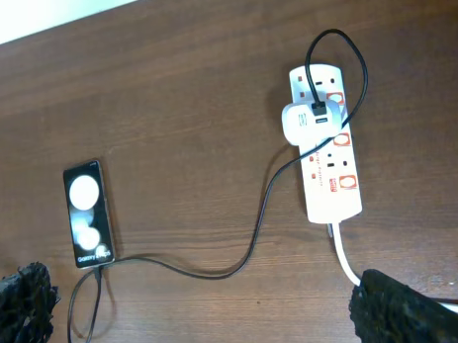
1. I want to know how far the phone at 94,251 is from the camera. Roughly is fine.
503 millimeters
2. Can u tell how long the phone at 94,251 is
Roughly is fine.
164 millimeters
